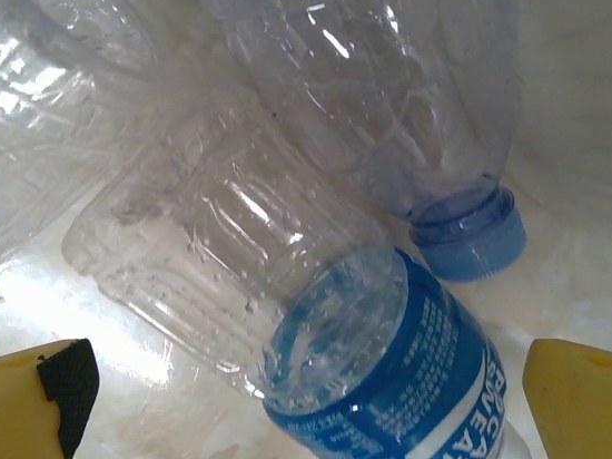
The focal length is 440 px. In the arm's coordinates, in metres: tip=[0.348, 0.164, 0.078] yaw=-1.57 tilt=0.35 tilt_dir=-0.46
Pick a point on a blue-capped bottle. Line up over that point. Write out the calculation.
Blue-capped bottle: pixel (470, 237)
Going straight down, the gripper lands at: (279, 268)
Gap right in the image ≈ 0.050 m
Gap up in the image ≈ 0.019 m
Image right, in the arm's axes = (cos(yaw), sin(yaw)) = (cos(-1.57), sin(-1.57)) = (0.001, -1.000)
Image up, in the arm's axes = (-sin(yaw), cos(yaw)) = (1.000, 0.001)
Move = gap right × image right + gap up × image up = 0.050 × (0.001, -1.000) + 0.019 × (1.000, 0.001) = (0.019, -0.050) m
Target = tip + move = (0.348, 0.164) + (0.019, -0.050) = (0.367, 0.114) m
Distance to move = √(0.019² + (-0.050)²) = 0.053 m
Lined up to begin with (within 0.02 m)? 0.053 ≥ 0.02, so no
